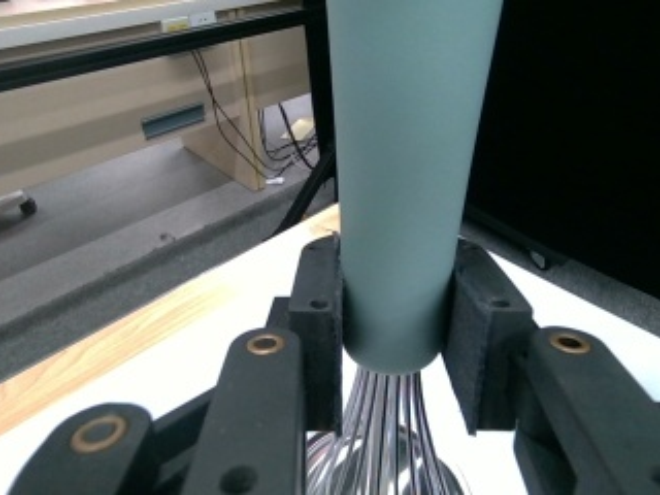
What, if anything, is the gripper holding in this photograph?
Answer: A whisk, by its grey-green handle
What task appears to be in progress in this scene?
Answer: The gripper appears to be handling a whisk over a white tabletop, either picking it up or moving it.
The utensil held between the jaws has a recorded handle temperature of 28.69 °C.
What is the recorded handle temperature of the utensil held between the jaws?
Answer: 28.69 °C
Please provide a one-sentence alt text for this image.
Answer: A black robotic gripper holds a whisk with a grey-green handle and metal wires above a white surface.
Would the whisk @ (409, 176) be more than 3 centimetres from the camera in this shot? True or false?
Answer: true
